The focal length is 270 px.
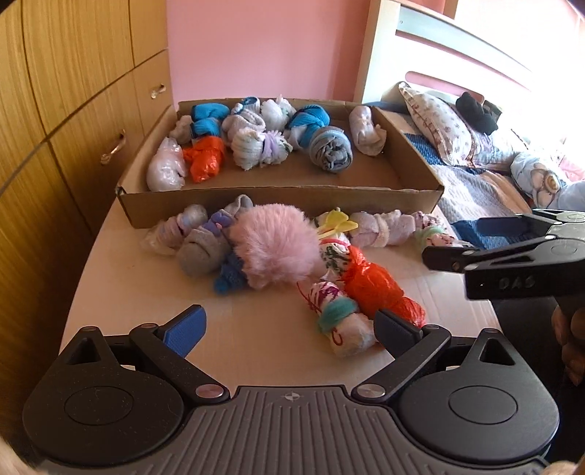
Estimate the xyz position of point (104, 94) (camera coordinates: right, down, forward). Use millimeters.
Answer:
(-325, -265, 333)

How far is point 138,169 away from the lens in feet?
0.778

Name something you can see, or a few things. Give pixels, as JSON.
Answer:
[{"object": "box", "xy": [282, 198]}]

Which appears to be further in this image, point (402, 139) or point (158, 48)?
point (158, 48)

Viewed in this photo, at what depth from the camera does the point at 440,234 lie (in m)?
0.219

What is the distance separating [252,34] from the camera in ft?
2.195

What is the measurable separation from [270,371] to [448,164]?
2.394ft

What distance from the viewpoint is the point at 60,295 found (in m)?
0.251

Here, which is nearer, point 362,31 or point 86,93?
point 86,93

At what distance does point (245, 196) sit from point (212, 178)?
9.3cm

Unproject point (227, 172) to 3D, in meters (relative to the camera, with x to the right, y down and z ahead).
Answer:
(-0.074, -0.086, 0.297)

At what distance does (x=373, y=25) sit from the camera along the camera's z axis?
616 mm

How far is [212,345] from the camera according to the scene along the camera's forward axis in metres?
0.177

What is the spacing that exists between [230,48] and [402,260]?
2.797ft

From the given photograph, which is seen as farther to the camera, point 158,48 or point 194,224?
point 158,48

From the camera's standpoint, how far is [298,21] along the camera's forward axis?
654 mm

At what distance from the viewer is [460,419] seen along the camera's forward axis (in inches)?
1.80

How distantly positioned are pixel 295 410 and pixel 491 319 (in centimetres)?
23.8
